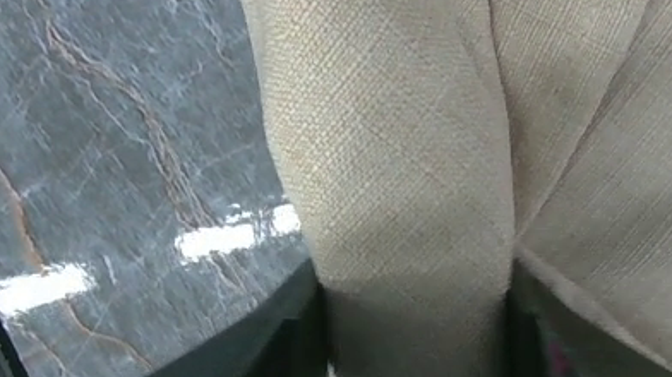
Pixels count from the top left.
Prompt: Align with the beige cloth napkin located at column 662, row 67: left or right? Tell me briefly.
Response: From what I can see, right.

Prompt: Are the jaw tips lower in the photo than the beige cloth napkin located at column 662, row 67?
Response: Yes.

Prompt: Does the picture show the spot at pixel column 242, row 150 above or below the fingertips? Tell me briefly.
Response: In the picture, the spot at pixel column 242, row 150 is above the fingertips.

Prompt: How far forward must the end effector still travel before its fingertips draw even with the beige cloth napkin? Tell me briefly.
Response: I'd say 27 millimetres.

